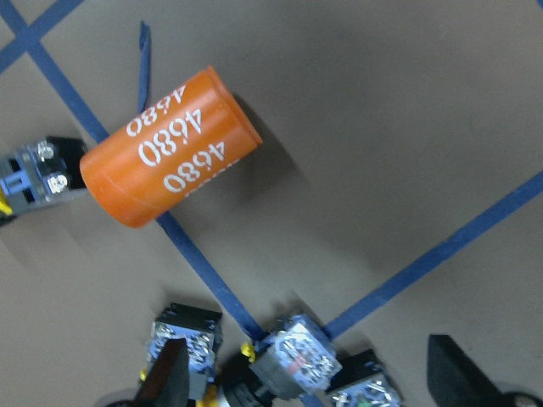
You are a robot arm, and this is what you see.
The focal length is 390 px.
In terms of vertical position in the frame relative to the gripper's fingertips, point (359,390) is further down.
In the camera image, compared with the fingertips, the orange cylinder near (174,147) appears higher.
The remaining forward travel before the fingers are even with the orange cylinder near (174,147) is 3 cm.
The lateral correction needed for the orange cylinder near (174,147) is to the left.
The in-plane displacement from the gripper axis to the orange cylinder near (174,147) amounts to 6 cm left and 8 cm up.
